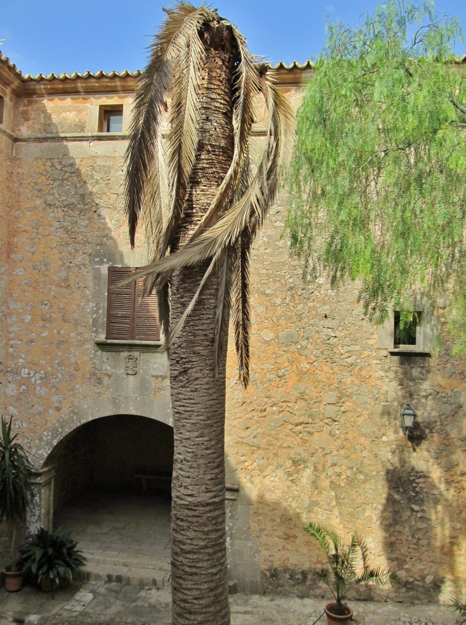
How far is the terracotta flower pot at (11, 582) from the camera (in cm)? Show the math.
Edges: (12, 571), (12, 592)
Physical size ~ 30.9 cm
Size in pixels = 592 - 571 = 21 px
Focal length ~ 520 px
Depth = focal length * physical size / size in pixels = 520 * 30.9 / 21 = 765.1 cm
